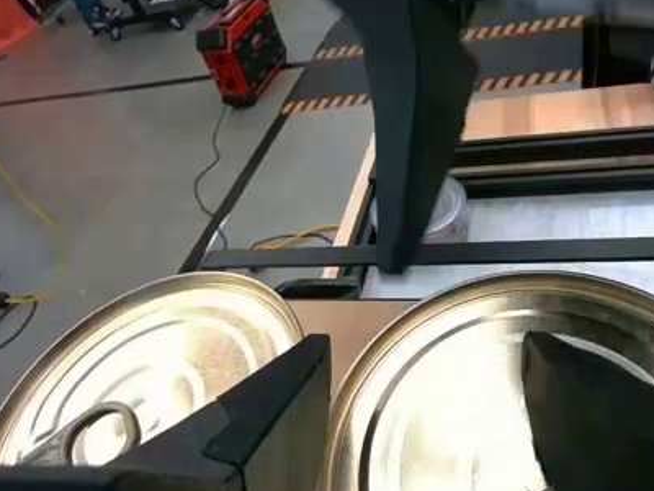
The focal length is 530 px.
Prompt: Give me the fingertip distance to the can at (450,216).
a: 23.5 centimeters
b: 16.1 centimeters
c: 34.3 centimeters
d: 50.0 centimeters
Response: c

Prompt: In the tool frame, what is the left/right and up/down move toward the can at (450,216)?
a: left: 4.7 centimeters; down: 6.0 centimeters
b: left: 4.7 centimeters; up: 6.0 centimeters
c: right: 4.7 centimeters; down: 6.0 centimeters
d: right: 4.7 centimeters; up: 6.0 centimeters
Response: c

